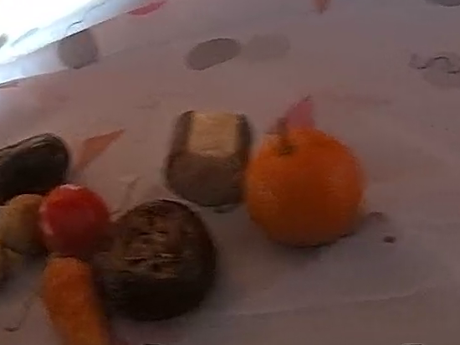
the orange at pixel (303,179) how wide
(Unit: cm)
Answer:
3.8 centimeters
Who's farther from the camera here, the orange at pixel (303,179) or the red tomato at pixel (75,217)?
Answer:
The red tomato is further away.
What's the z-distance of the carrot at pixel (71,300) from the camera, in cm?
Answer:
The camera is 16.0 centimeters from the carrot at pixel (71,300).
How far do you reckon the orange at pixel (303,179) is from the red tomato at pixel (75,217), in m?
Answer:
It comes to 0.088 meters.
